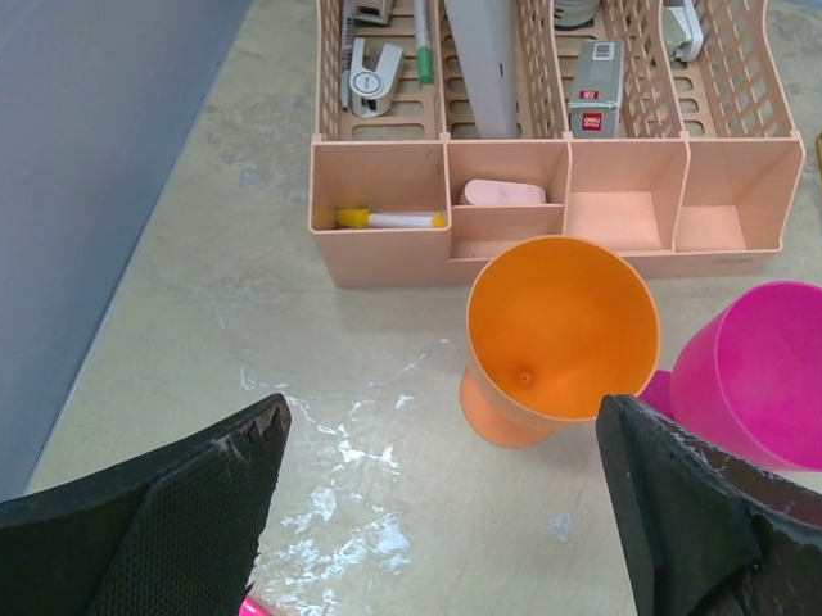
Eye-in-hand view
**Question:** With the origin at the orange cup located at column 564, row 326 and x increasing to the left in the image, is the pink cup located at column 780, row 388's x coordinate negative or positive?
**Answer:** negative

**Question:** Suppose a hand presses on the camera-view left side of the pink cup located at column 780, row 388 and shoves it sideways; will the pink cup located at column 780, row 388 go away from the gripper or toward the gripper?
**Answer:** away from the gripper

